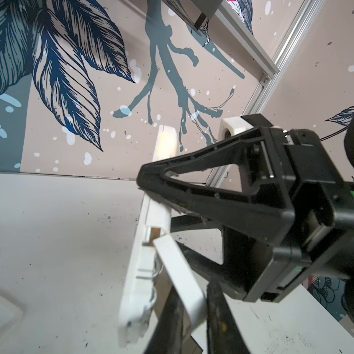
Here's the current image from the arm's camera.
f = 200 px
Operator: How much distance separates the camera from the white battery cover at <178, 276>? Tell me briefly.
Robot: Somewhere near 8.3 cm.
Operator: What's the distance between the white battery cover at <178, 276> and the spot at pixel <248, 57>? Tell me briefly.
Robot: Roughly 62.5 cm in a straight line.
Operator: What's the depth of the spot at pixel <248, 57> in this frame? Tell me briefly.
Robot: I'd estimate 55.0 cm.
